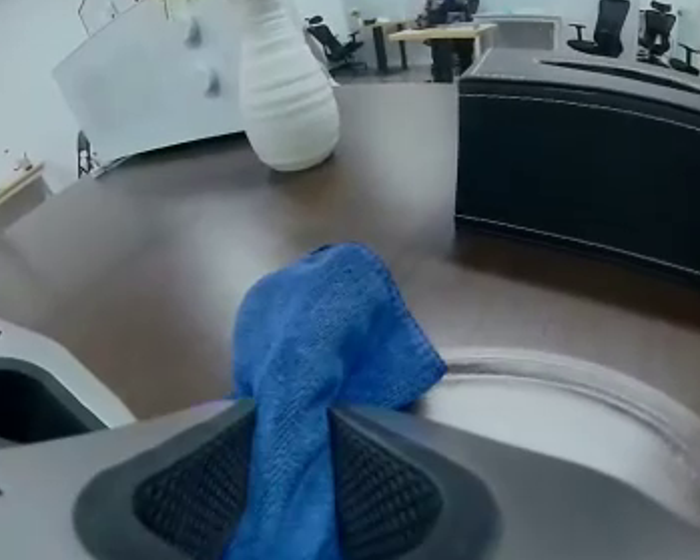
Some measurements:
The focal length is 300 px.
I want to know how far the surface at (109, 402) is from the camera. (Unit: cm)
10.1
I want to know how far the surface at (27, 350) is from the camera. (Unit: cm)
8.5
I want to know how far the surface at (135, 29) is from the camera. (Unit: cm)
29.6
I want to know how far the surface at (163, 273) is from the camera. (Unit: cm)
22.0
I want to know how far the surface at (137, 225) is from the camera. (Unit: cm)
29.2
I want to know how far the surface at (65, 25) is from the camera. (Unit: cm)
151.7
